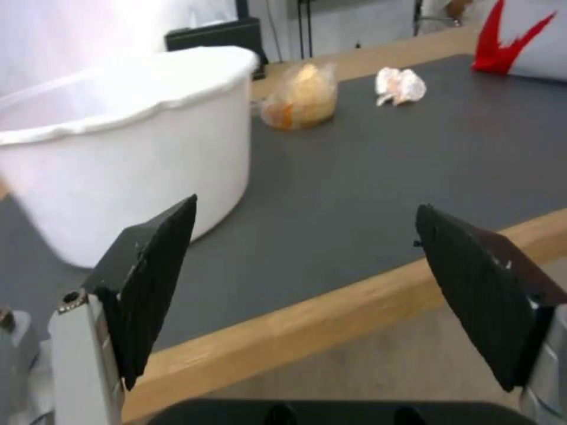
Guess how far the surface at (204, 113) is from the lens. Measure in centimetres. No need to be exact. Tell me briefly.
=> The surface at (204, 113) is at a depth of 19 centimetres.
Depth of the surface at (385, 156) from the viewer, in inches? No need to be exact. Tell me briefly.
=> The z-distance from the camera to the surface at (385, 156) is 12 inches.
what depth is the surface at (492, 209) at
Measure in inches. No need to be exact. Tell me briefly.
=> Seen from the camera, the surface at (492, 209) lies at a depth of 9 inches.
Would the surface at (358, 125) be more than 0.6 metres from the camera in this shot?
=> No.
